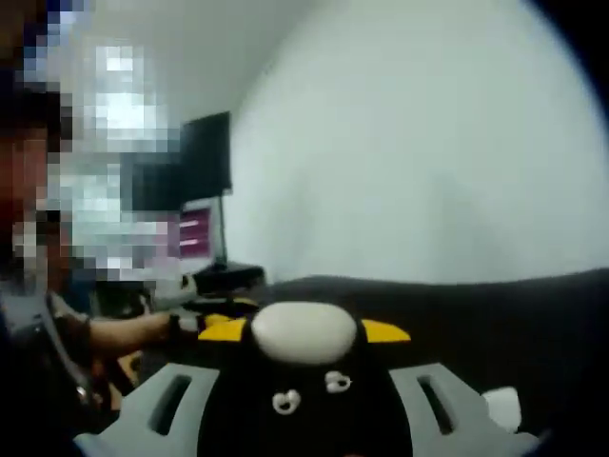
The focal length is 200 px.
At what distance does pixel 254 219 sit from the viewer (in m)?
1.48

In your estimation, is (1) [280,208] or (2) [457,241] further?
(1) [280,208]

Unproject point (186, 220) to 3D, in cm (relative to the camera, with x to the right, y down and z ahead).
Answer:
(-51.1, -4.1, 75.6)

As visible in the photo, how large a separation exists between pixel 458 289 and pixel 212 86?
79.07 inches

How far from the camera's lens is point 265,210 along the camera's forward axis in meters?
1.32

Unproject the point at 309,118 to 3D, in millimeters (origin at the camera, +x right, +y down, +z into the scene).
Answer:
(20, -516, 833)

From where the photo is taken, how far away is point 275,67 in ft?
3.41

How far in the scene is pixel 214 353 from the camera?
0.07m

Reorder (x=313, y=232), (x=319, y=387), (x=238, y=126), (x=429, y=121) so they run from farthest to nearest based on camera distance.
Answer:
1. (x=238, y=126)
2. (x=313, y=232)
3. (x=429, y=121)
4. (x=319, y=387)

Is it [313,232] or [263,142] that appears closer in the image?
[313,232]

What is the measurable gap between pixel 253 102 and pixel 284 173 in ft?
2.69

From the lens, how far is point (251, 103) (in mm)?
1386

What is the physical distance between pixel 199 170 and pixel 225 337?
2.545ft

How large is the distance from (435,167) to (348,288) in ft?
1.44

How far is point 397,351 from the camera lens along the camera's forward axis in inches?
2.78

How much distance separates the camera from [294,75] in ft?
2.88

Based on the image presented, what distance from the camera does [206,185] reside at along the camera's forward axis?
0.70m

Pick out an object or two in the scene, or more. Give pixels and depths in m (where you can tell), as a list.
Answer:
- white oval charging case (303,330): 0.090 m
- black counter (476,305)
